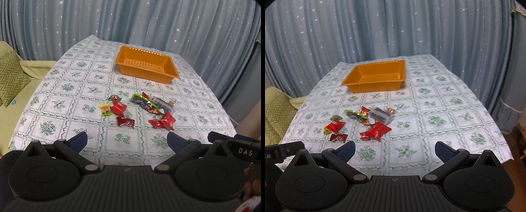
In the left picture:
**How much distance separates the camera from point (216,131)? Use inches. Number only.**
14.2

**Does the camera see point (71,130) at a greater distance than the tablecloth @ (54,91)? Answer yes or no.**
no

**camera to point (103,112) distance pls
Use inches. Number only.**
13.2

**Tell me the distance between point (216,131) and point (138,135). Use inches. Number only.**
12.2

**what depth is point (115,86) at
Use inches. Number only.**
17.6

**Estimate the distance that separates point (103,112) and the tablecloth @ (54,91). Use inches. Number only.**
7.9

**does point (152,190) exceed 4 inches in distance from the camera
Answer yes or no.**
no

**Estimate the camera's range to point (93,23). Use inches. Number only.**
30.6

